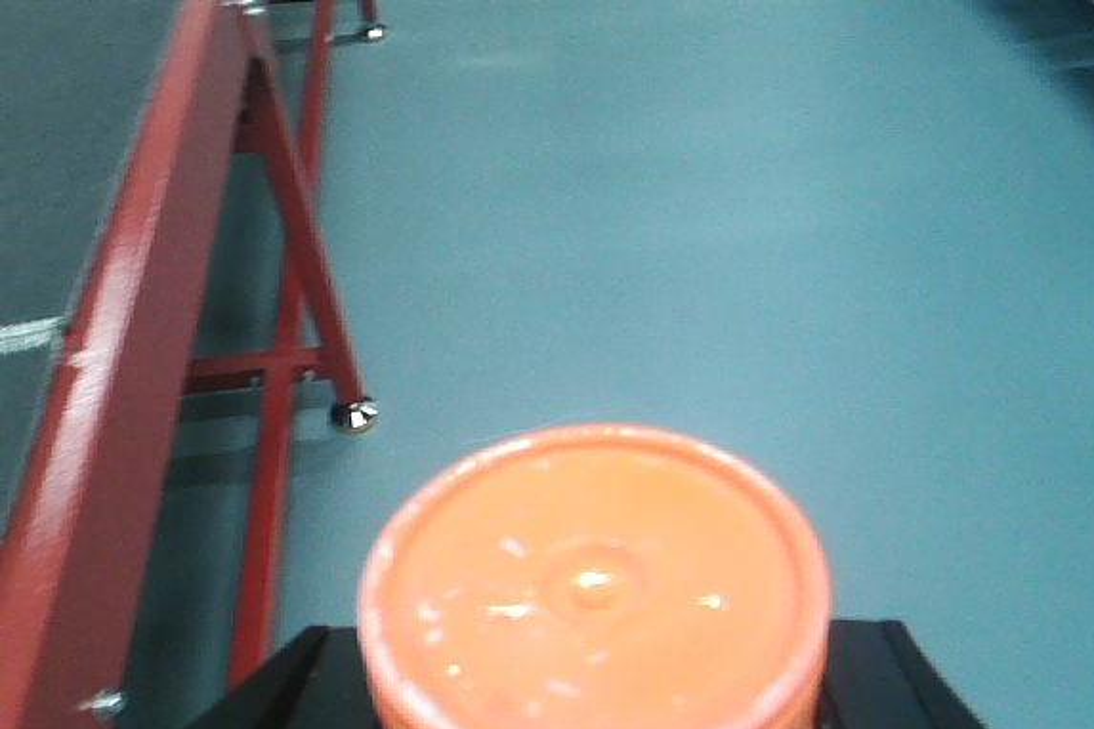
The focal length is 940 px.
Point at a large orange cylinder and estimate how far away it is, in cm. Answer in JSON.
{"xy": [596, 628], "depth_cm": 10.9}
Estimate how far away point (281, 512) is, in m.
1.284
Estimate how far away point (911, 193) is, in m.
1.932
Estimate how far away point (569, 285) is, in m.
1.746
